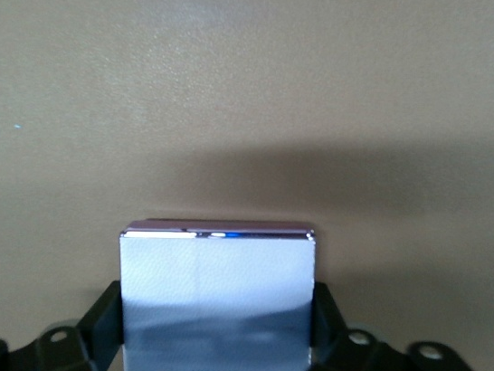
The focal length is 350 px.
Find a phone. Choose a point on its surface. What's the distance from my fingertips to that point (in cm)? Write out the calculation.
Where the fingertips would meet: at (222, 295), depth ≈ 16.4 cm
Phone: at (216, 292), depth ≈ 13.2 cm
Forward = object depth - fingertip depth = 13.2 - 16.4 = -3.2 cm
Right of the fingertips ≈ 0.0 cm
Down from the fingertips ≈ -1.2 cm
Distance = √(forward² + right² + down²) = √((-3.2)² + 0.0² + (-1.2)²) = 3.4 cm
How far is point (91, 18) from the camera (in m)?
0.140
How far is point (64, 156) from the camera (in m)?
0.147
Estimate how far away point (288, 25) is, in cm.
13.6
